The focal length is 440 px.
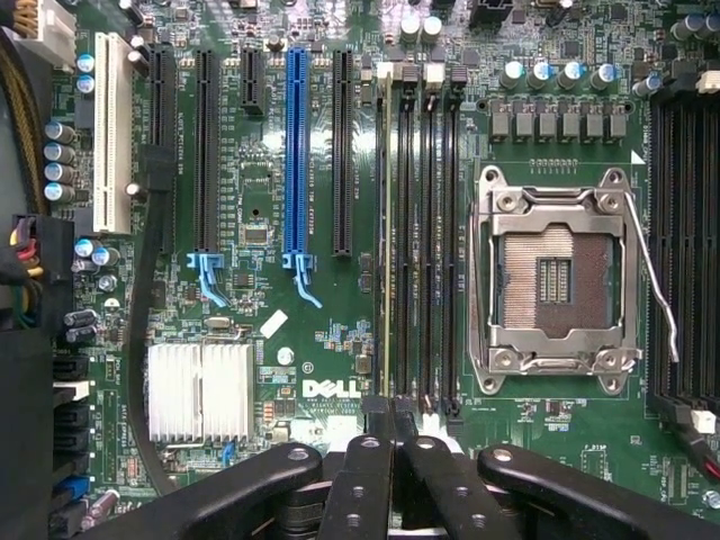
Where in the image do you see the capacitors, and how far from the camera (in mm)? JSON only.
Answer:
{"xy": [573, 72], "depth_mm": 193}

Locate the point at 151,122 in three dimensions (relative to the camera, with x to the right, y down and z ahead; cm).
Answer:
(-9.2, -6.8, 19.4)

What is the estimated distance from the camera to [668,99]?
19.2 centimetres

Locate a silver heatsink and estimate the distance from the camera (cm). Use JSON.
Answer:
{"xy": [201, 392], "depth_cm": 19.4}

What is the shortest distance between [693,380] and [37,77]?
32.6cm

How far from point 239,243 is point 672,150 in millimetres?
202

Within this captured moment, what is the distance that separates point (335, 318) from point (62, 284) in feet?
0.401

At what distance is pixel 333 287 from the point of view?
20.3 centimetres

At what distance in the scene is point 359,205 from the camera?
202mm

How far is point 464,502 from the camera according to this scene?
0.266 ft

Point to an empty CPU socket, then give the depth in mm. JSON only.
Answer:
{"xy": [555, 281], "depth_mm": 199}

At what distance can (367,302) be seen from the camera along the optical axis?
0.203 m

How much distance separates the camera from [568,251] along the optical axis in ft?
0.651

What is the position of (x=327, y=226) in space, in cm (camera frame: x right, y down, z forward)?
(-1.4, -2.2, 20.2)

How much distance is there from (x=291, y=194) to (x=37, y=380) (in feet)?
0.412

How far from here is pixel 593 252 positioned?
198 millimetres

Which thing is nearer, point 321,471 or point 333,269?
point 321,471

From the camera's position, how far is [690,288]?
0.198 m

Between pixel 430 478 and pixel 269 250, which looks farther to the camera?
pixel 269 250

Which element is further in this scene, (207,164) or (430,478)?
(207,164)

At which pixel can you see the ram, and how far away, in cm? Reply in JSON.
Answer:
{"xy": [385, 235], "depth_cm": 19.9}
